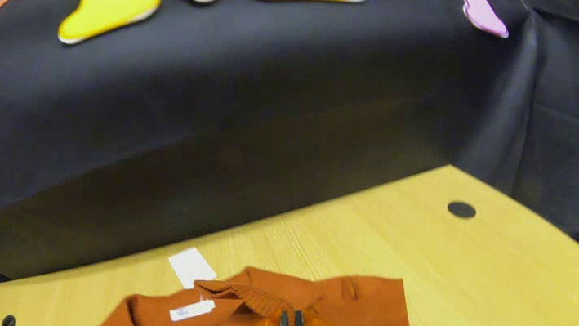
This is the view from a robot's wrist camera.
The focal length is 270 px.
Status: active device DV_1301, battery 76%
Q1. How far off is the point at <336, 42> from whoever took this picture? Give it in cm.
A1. 32.8cm

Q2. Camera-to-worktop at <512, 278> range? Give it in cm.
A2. 22.1cm

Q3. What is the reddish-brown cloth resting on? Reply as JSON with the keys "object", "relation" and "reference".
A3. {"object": "reddish-brown cloth", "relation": "on", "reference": "wooden table"}

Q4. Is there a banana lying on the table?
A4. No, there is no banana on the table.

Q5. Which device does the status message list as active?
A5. The active device is DV_1301.

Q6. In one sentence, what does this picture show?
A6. A light wooden table with a crumpled reddish-brown cloth at its near edge stands in front of a hanging dark sheet with colourful shapes along the top.

